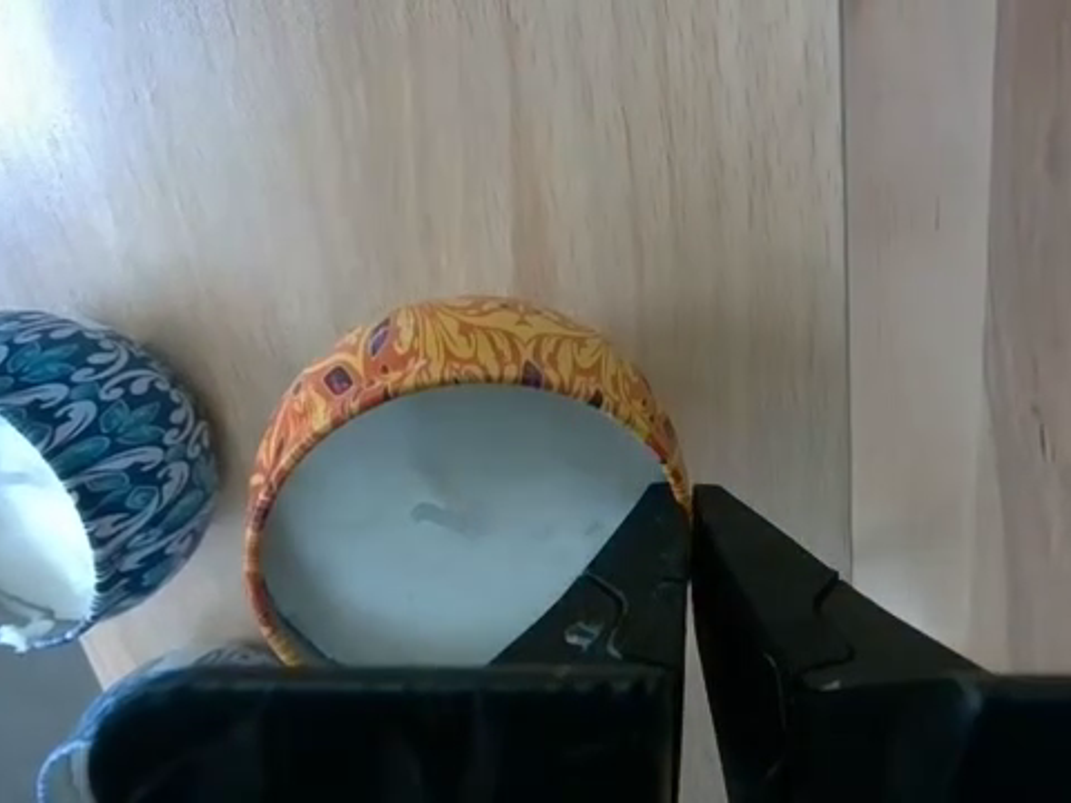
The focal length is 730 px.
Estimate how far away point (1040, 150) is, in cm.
22.8
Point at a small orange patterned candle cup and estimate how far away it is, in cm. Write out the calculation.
Pixel: (469, 447)
Opposite edges: (259, 619), (612, 350)
Size in the image = √((612 − 259)² + (619 − 350)²) = 444 px
True size ≈ 6.1 cm
Depth = focal length × true size ÷ size in the image = 730 × 6.1 ÷ 444 = 10.0 cm
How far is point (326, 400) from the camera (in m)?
0.09
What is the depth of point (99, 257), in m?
0.14
